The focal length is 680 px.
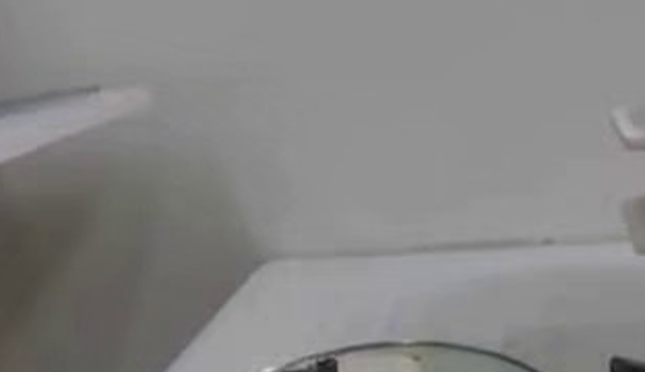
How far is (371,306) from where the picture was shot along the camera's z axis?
2.062 ft

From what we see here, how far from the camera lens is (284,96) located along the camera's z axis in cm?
73.9

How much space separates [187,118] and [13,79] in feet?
0.645

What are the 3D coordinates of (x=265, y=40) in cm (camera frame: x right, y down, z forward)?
(-5.5, -15.0, 72.7)

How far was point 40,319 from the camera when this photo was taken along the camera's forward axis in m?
0.895

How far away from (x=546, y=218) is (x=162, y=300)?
0.462 metres

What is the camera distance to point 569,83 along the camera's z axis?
0.660 m

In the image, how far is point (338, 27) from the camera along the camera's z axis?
2.311 ft

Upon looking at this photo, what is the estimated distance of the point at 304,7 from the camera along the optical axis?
708 mm

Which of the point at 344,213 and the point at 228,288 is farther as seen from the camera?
the point at 228,288

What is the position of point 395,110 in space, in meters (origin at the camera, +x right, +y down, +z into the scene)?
(0.079, -0.079, 0.713)

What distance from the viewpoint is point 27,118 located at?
0.555 metres

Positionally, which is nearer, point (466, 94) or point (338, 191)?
point (466, 94)

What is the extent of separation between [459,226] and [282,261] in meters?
0.205

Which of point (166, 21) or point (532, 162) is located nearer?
point (532, 162)

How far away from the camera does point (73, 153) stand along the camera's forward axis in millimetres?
819

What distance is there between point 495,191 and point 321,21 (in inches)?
9.89
